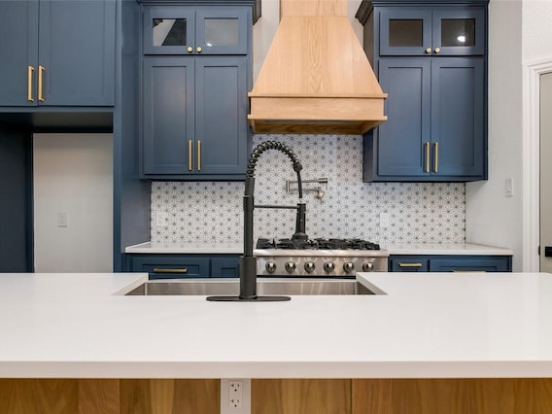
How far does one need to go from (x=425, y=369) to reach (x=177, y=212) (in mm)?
2802

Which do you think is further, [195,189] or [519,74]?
[195,189]

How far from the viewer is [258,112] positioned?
2.66 metres

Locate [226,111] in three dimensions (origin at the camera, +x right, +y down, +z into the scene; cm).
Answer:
(-36, -70, 291)

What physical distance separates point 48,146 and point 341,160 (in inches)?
93.0

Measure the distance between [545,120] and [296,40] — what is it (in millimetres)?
1707

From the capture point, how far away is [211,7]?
2902mm

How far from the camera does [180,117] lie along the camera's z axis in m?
2.92

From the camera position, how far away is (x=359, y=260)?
265cm

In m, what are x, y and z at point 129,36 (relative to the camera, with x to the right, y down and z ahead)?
(-1.01, -1.18, 2.73)

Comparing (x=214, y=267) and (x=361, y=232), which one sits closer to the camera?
(x=214, y=267)

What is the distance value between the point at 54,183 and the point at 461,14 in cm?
338

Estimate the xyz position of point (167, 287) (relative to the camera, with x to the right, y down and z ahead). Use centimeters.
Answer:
(-43, 32, 157)

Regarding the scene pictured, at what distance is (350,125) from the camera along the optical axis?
303 cm

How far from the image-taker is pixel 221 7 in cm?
290

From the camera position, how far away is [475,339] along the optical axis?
794mm

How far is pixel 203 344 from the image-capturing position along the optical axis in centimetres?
76

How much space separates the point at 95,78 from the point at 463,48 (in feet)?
8.56

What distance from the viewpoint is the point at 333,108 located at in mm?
2664

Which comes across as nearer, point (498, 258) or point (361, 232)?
point (498, 258)

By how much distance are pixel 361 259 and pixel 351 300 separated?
1.57 meters
